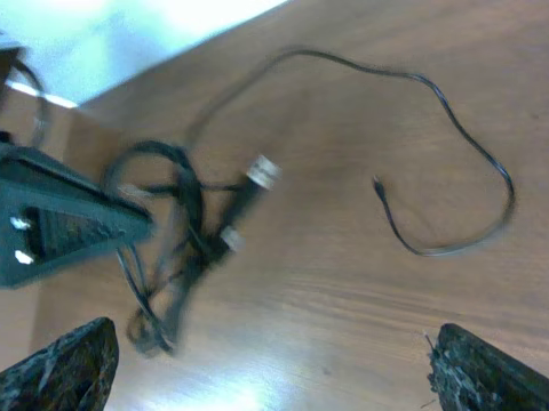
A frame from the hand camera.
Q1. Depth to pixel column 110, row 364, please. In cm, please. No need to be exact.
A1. 9cm.

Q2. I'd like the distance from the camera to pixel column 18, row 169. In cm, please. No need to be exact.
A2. Looks like 19cm.

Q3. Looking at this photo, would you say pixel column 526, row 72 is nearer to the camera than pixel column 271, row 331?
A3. Yes

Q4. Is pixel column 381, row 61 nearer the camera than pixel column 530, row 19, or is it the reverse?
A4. Pixel column 530, row 19.

